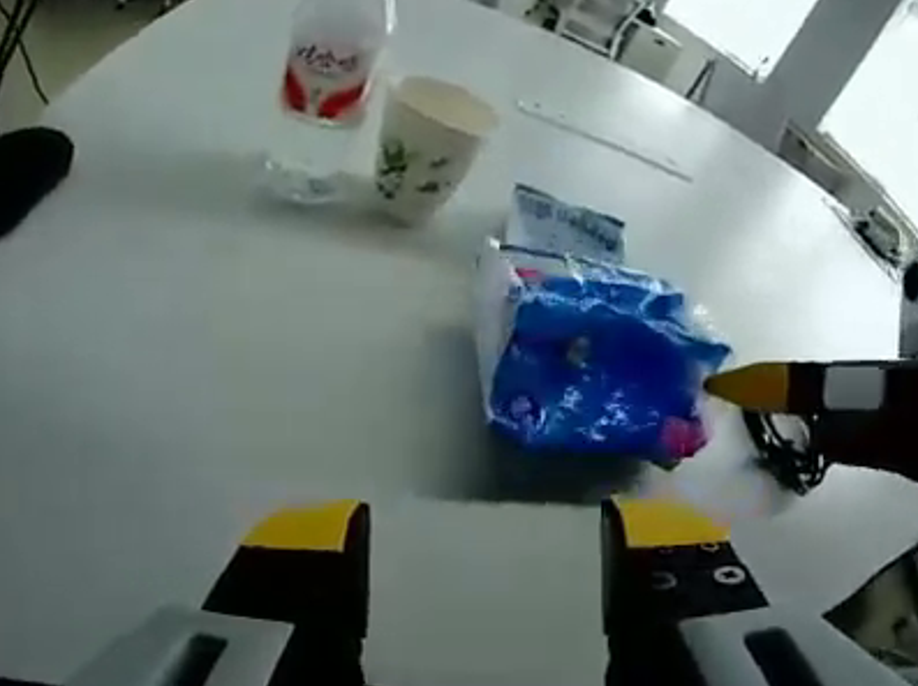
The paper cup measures 2.3 inches across.
